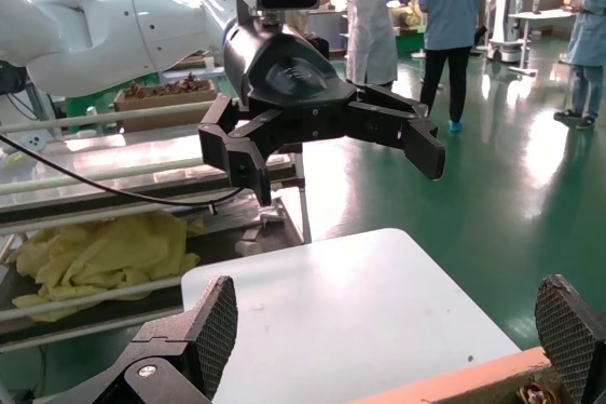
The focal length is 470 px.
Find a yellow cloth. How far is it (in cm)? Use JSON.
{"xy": [85, 258], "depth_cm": 150.0}
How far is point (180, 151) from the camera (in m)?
1.542
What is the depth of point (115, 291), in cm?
152.9
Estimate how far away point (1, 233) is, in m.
1.300
